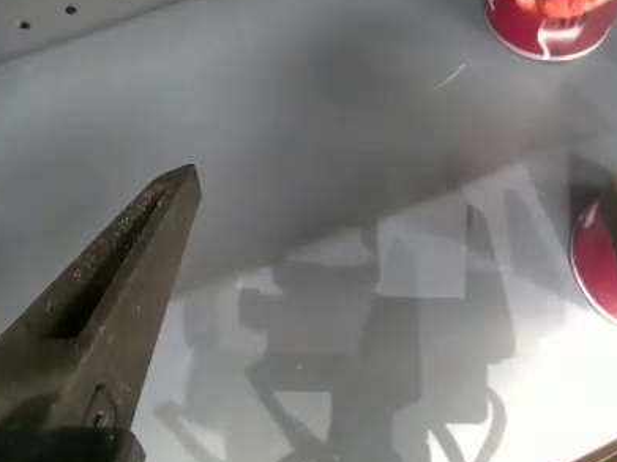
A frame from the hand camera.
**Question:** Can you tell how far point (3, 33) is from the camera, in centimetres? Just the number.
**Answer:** 27.8

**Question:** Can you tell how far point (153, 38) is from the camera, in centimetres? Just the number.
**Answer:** 28.6

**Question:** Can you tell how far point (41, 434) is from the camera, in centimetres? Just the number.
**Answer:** 6.9

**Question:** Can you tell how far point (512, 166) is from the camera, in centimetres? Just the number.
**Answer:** 23.7

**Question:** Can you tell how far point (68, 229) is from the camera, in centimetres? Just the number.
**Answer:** 24.9

